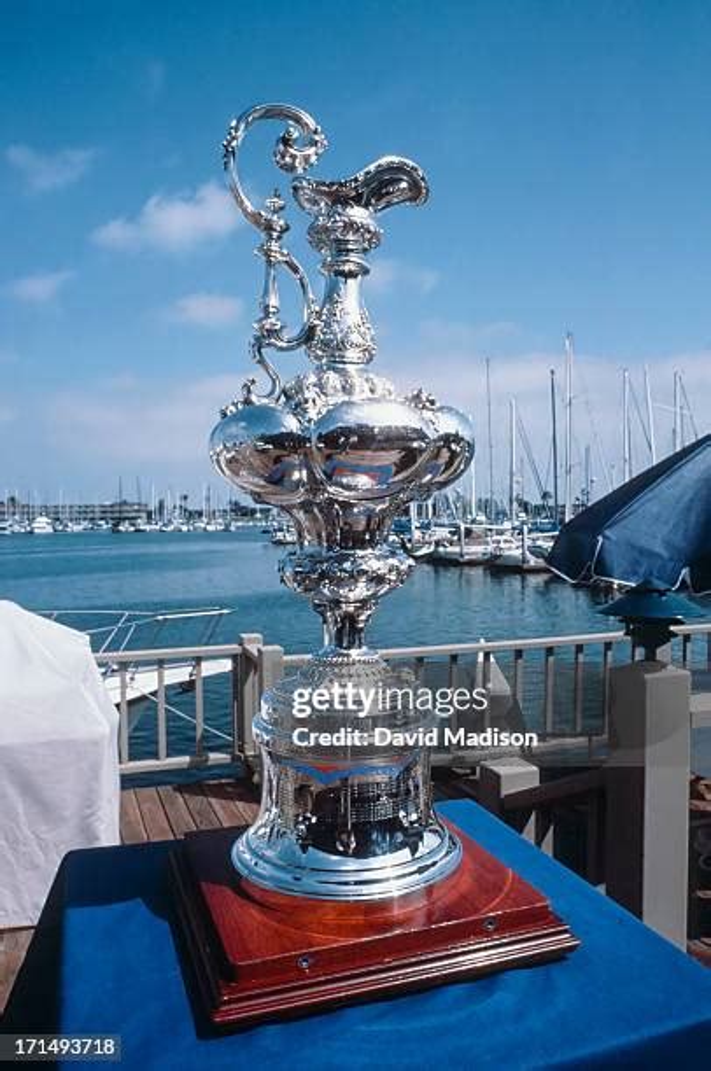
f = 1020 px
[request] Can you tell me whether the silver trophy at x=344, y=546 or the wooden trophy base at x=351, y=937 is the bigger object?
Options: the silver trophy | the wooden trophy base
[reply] the silver trophy
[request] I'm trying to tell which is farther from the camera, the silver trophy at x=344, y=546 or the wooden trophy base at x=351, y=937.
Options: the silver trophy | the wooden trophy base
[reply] the silver trophy
